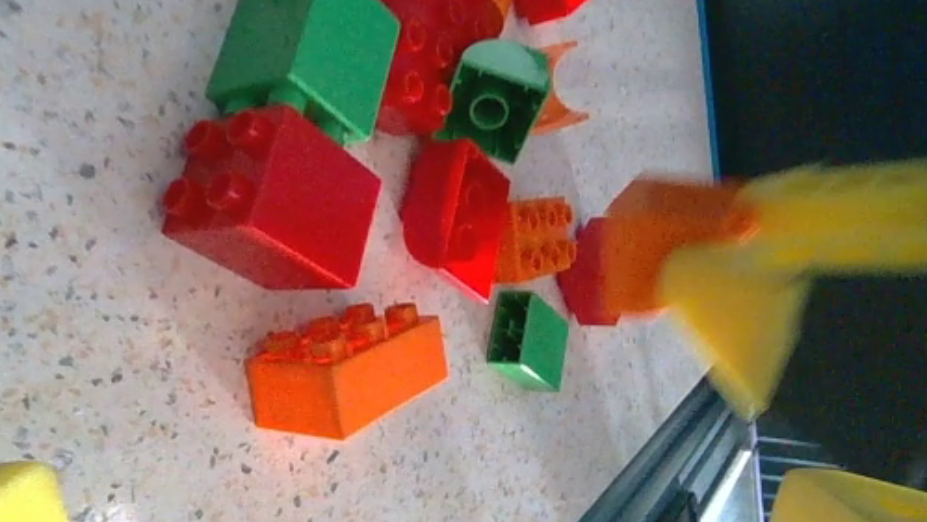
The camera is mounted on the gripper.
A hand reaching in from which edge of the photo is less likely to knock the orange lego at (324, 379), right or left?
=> Right
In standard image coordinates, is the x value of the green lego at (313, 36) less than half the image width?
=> Yes
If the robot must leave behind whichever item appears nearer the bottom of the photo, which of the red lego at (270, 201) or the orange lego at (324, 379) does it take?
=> The red lego
